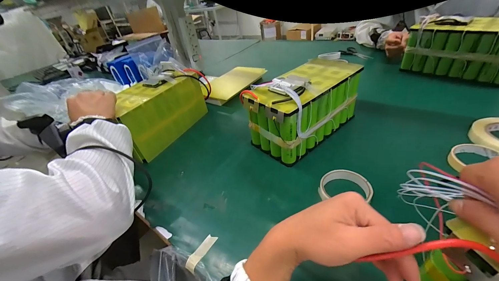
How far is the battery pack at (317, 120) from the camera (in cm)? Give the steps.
Endpoints: (249, 122), (363, 68)
Actual size: about 31.8 cm
Size in pixels = sqrt((363 - 249)^2 + (122 - 68)^2) = 126 px
Focal length: about 210 px
Distance = focal length * actual size / size in pixels = 210 * 31.8 / 126 = 53.0 cm
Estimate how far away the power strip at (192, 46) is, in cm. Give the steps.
Endpoints: (185, 16), (199, 71)
Actual size: about 26.0 cm
Size in pixels = sqrt((199 - 185)^2 + (71 - 16)^2) = 57 px
Distance = focal length * actual size / size in pixels = 210 * 26.0 / 57 = 95.8 cm
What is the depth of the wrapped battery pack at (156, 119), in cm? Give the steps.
Endpoints: (120, 122), (200, 85)
Actual size: about 26.9 cm
Size in pixels = sqrt((200 - 120)^2 + (122 - 85)^2) = 88 px
Distance = focal length * actual size / size in pixels = 210 * 26.9 / 88 = 64.2 cm
